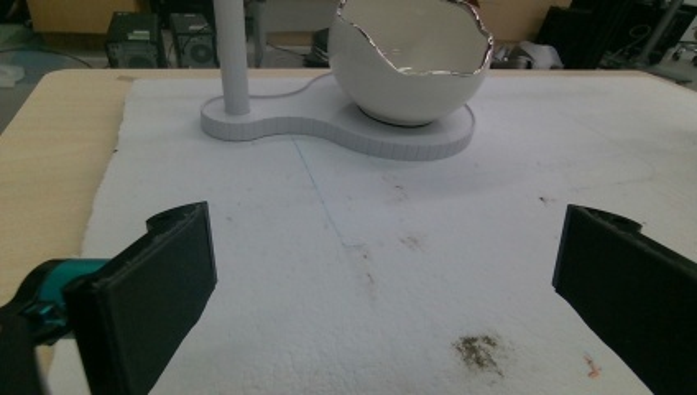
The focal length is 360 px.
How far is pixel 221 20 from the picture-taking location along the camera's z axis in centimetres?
24.7

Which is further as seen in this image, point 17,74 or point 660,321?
point 17,74

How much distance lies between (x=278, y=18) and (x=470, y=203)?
1810 millimetres

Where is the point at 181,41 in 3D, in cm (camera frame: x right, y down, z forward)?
(-67.2, -62.4, 143.6)

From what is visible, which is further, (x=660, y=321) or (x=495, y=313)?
(x=495, y=313)

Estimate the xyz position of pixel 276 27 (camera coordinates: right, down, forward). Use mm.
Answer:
(-355, -851, 1792)

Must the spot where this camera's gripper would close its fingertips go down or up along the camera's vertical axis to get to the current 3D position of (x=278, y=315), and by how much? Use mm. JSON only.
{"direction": "down", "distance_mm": 50}

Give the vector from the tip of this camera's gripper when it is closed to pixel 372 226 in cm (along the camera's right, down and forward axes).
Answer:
(0.5, 1.3, 11.2)

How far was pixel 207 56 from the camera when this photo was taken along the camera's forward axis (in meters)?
1.509

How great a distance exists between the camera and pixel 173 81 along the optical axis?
1.163 feet

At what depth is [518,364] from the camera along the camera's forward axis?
6.44 inches

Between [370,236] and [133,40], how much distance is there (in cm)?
140.0

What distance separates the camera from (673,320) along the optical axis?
0.060m

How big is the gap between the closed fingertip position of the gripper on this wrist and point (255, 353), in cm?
8.8

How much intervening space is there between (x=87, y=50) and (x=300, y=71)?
7.208 ft

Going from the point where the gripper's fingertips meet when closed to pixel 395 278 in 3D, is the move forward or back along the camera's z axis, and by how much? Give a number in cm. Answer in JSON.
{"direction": "forward", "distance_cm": 8.1}

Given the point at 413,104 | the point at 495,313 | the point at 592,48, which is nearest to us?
the point at 495,313

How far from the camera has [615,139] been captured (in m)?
0.384

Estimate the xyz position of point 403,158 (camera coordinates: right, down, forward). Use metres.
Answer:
(0.046, -0.030, 0.290)

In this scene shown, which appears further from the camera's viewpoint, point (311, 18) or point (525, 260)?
point (311, 18)

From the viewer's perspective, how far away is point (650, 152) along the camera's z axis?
36.8 cm

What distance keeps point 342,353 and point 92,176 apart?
223 mm

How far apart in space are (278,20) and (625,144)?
1750 mm

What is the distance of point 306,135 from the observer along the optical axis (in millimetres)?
303

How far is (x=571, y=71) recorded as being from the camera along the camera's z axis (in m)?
0.580

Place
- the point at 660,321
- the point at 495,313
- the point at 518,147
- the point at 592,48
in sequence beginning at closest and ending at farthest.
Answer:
the point at 660,321
the point at 495,313
the point at 518,147
the point at 592,48

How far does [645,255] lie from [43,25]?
8.574 feet
